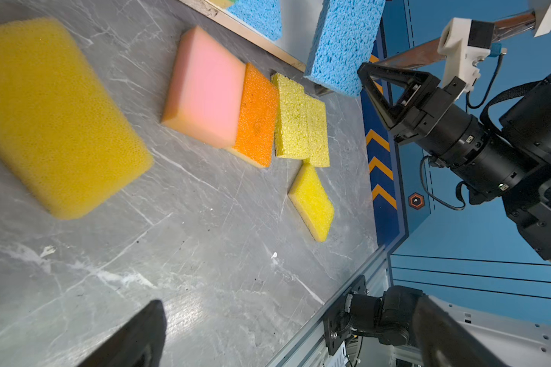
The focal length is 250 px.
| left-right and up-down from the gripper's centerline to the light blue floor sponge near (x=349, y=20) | 7.2 cm to the right, 9.9 cm up |
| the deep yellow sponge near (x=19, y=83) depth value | 15.3 cm |
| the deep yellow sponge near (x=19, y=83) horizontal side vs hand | left |
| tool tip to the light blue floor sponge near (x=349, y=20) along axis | 26.9 cm |
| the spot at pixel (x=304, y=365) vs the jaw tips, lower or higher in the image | lower |
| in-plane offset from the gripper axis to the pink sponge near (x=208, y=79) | 8.2 cm to the left, 4.7 cm up |
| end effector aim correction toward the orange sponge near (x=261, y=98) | 3.6 cm to the left, 1.4 cm up |
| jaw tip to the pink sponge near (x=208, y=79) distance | 23.3 cm |
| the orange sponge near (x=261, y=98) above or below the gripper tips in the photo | above |
